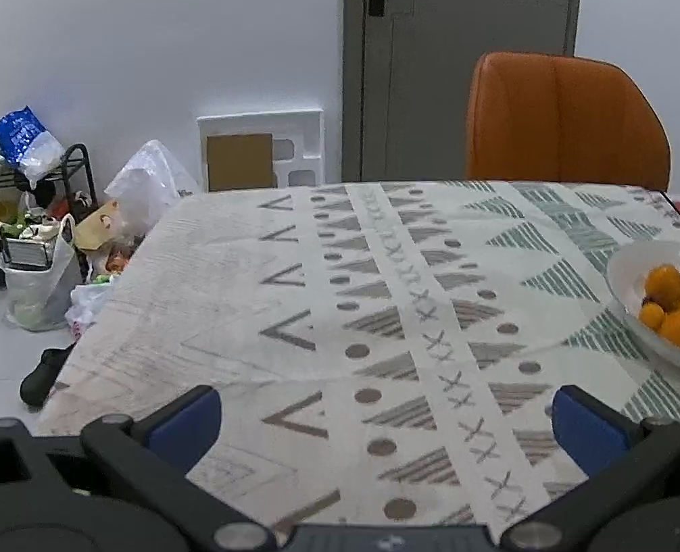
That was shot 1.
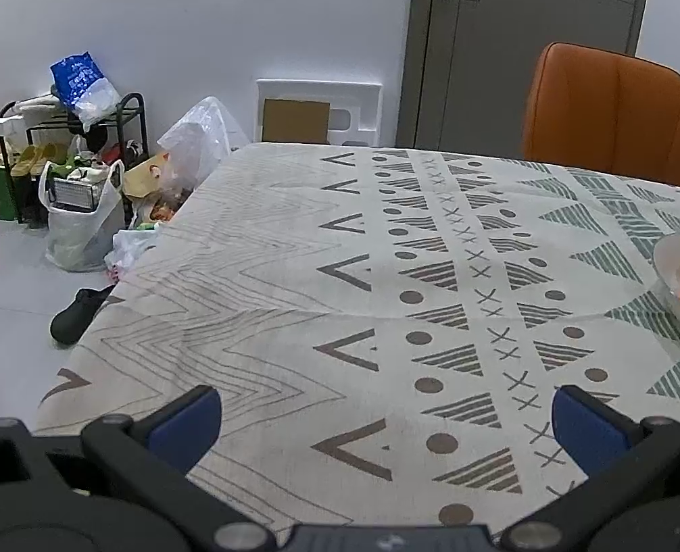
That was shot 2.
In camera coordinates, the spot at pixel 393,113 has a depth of 6 feet.
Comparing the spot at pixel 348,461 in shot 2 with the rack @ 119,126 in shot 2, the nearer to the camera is the spot at pixel 348,461 in shot 2.
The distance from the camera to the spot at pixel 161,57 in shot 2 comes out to 6 feet.
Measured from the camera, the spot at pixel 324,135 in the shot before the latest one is 6 feet away.
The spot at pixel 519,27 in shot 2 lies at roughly 5 feet from the camera.
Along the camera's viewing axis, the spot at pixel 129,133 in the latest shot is 6 feet out.
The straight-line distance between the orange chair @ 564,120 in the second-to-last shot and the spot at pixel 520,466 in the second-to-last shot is 3 feet.
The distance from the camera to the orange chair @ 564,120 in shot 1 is 3 feet.
